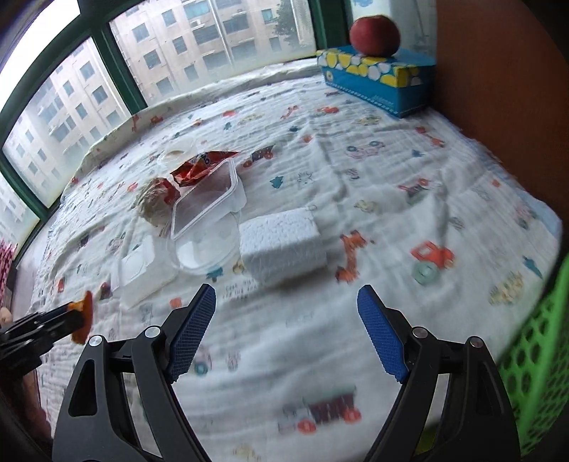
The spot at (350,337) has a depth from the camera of 132 mm.
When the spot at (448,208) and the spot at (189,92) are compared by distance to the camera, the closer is the spot at (448,208).
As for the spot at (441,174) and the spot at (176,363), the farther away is the spot at (441,174).
